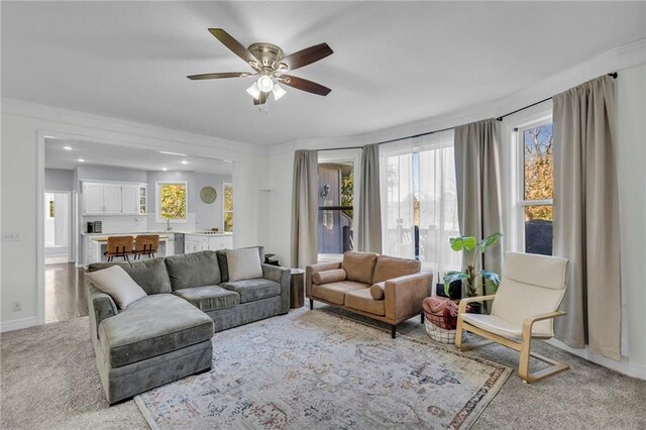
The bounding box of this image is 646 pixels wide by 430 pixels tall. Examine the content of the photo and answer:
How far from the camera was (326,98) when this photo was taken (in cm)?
355

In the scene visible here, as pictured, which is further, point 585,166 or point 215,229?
point 215,229

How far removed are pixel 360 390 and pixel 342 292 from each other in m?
1.56

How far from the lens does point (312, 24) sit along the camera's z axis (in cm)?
214

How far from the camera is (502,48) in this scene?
2.49m

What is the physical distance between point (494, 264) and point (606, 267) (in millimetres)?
1149

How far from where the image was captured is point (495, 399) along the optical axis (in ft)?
7.30

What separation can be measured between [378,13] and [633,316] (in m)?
3.11

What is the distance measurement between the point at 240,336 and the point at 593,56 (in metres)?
4.26

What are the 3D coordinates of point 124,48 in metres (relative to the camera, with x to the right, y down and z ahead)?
(-1.59, -1.33, 2.46)

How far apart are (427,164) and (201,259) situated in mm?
3433

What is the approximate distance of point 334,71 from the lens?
9.42 feet

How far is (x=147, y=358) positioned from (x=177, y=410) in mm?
457

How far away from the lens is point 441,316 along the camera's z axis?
321cm

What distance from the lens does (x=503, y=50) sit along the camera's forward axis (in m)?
2.52

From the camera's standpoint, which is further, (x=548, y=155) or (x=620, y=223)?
(x=548, y=155)

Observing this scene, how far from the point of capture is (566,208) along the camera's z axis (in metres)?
2.86

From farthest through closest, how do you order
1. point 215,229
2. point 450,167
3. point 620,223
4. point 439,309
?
point 215,229 → point 450,167 → point 439,309 → point 620,223

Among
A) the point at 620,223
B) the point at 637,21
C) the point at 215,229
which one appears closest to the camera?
the point at 637,21

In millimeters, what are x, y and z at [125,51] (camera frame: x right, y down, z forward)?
(-1614, -1333, 2510)

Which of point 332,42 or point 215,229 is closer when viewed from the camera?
point 332,42

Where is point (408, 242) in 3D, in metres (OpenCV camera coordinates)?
(1.30, 0.42, 4.69)

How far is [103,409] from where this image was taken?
2.12 meters
